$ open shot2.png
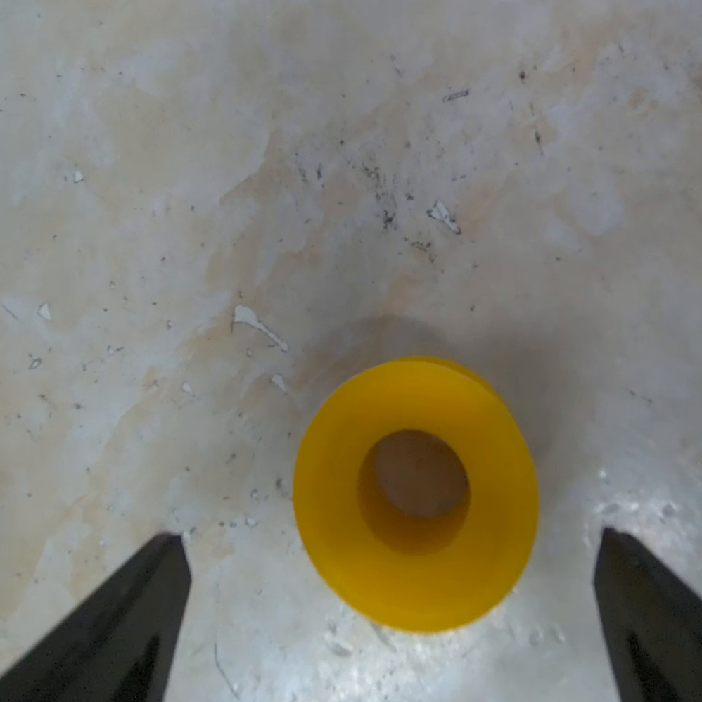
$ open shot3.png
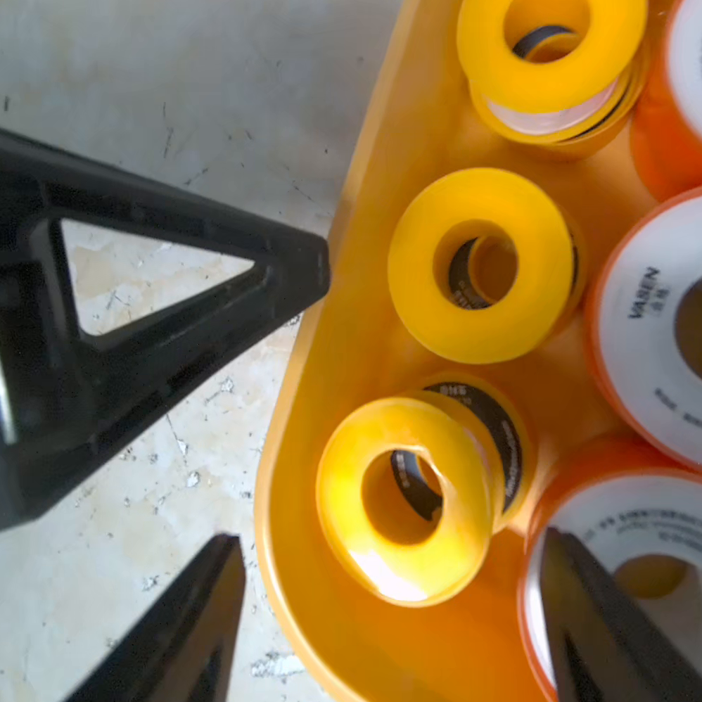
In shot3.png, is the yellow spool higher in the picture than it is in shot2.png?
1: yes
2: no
1: yes
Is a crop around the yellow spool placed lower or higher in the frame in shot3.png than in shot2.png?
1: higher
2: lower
1: higher
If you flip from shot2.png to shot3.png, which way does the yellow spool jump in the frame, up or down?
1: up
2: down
1: up
